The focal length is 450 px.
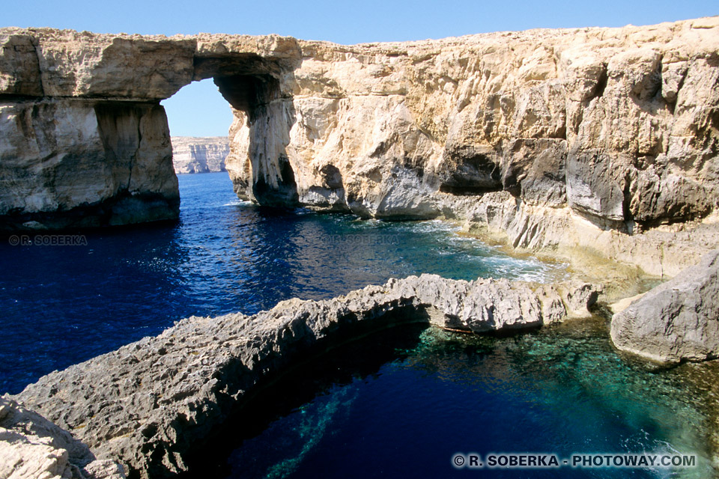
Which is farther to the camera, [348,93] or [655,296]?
[348,93]

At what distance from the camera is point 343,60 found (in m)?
40.1

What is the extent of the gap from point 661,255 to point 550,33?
19548mm

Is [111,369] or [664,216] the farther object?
[664,216]

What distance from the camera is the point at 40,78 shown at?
35594mm

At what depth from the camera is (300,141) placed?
139ft

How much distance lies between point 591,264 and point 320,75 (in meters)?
27.7

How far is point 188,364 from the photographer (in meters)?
13.5

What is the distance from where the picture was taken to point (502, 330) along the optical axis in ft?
59.9

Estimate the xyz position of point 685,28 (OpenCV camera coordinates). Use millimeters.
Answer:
(16088, -10399, 22297)

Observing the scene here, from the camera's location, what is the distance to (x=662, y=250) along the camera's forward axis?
2225 cm

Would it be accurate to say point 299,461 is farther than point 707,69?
No

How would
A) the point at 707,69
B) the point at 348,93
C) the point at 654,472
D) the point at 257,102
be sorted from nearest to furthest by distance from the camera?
the point at 654,472 < the point at 707,69 < the point at 348,93 < the point at 257,102

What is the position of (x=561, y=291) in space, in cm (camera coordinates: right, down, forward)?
(901, 232, 2017)

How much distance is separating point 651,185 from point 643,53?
6.39m

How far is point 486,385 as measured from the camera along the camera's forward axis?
49.4ft

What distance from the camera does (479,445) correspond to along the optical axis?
40.8ft

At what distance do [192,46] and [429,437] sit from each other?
37560 millimetres

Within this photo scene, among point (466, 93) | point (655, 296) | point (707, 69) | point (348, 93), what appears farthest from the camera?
point (348, 93)

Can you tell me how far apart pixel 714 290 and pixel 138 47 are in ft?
135

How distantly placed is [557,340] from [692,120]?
1308cm

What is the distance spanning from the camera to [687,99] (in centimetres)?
2125

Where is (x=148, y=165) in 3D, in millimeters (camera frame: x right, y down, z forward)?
(-19851, -6946, 42562)
